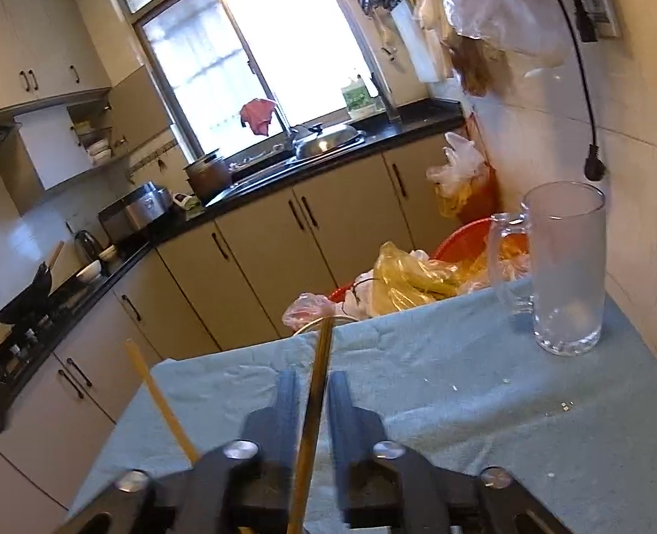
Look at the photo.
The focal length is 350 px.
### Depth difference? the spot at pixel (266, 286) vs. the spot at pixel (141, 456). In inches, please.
46 inches

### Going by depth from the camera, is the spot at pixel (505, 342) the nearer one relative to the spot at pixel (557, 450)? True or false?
false

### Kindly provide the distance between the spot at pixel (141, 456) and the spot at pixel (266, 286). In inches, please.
47 inches

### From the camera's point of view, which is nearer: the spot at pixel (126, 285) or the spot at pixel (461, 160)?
the spot at pixel (461, 160)

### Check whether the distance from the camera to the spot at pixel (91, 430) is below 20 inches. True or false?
false

